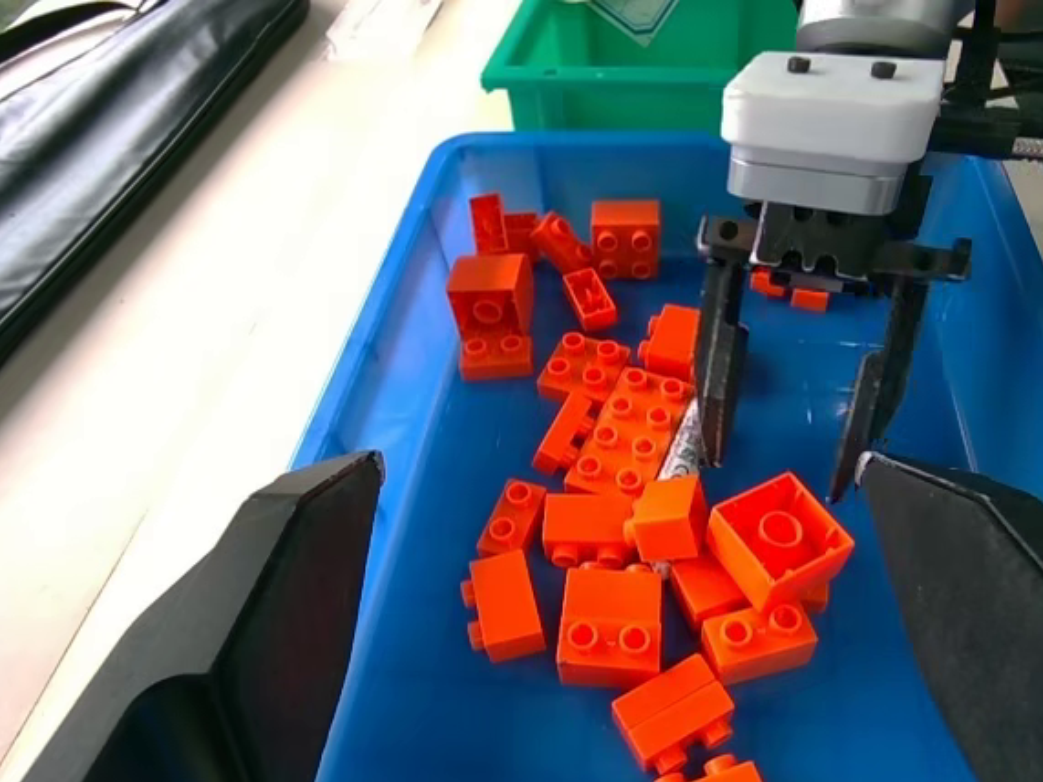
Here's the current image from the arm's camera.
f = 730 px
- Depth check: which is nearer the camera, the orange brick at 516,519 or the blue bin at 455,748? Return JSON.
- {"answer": "blue bin"}
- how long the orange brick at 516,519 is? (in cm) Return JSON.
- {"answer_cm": 2.5}
